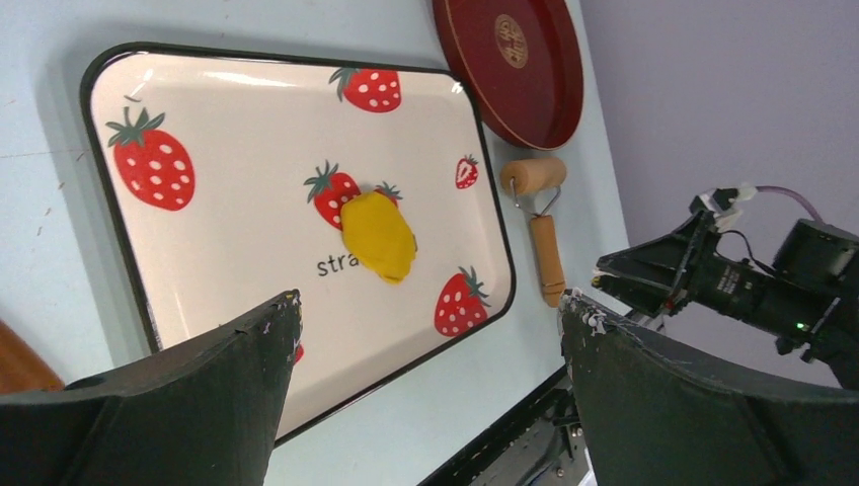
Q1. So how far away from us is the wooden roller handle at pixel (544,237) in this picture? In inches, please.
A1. Approx. 21.3 inches.

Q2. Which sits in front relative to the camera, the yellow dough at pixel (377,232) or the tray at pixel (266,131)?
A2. The tray.

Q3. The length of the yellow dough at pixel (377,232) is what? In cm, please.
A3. Approx. 8.4 centimeters.

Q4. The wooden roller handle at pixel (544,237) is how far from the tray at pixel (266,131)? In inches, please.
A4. Approx. 13.7 inches.

